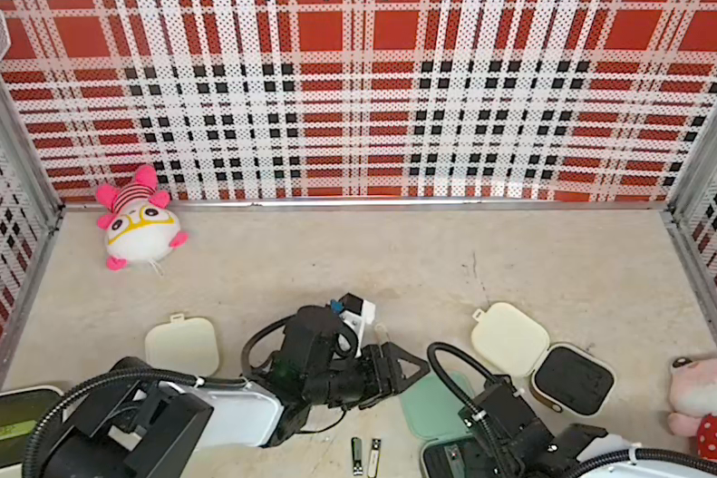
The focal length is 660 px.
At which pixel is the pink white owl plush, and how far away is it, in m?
(140, 223), 1.104 m
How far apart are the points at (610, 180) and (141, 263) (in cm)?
86.4
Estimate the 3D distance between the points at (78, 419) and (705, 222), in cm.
112.7
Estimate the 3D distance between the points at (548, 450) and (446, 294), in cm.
47.6
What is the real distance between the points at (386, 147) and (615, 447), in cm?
72.6
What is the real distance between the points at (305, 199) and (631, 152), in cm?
60.5
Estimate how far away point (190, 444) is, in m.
0.53
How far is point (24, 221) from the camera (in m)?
1.21
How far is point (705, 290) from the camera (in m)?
1.17
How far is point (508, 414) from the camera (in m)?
0.71
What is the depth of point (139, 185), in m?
1.19
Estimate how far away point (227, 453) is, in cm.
93.2
